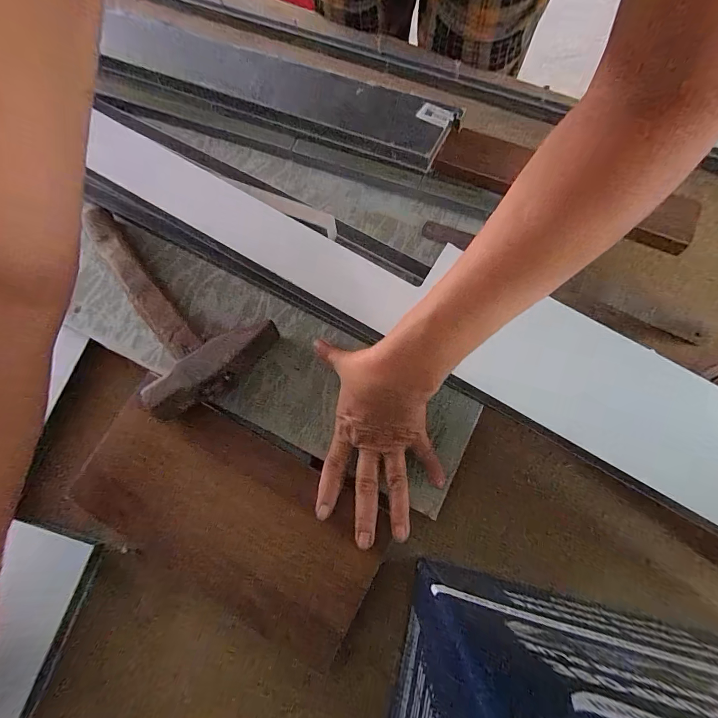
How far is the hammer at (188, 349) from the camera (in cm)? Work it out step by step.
Edges: (83, 205), (279, 337)
True span across the view ≈ 23.2 cm
Apparent span = √((279 - 83)² + (337 - 205)²) = 236 px
Focal length ≈ 360 px
Depth = focal length × true span / apparent span = 360 × 23.2 / 236 = 35.4 cm
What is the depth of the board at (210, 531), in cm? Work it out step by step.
Edges: (100, 439), (365, 596)
True span across the view ≈ 27.0 cm
Apparent span = √((365 - 100)² + (596 - 439)²) = 308 px
Depth = focal length × true span / apparent span = 360 × 27.0 / 308 = 31.6 cm
